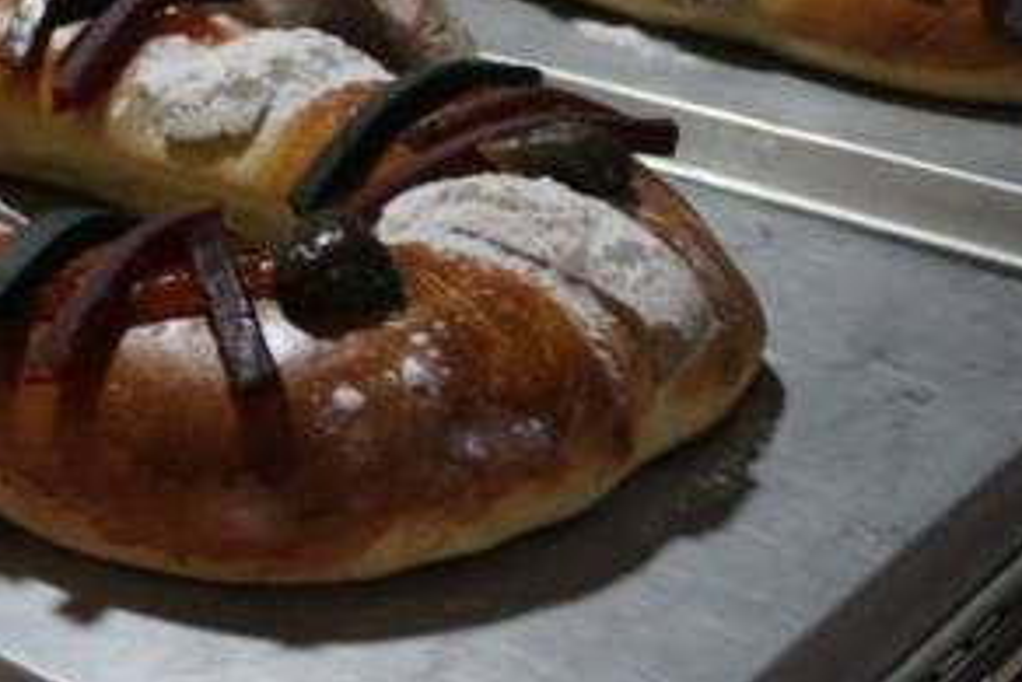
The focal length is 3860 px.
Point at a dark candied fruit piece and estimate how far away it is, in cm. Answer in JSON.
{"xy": [488, 131], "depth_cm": 118.4}
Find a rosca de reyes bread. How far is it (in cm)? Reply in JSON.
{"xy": [176, 260], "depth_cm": 112.6}
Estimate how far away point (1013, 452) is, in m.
1.138
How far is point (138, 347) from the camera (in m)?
1.107
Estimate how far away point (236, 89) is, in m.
1.261
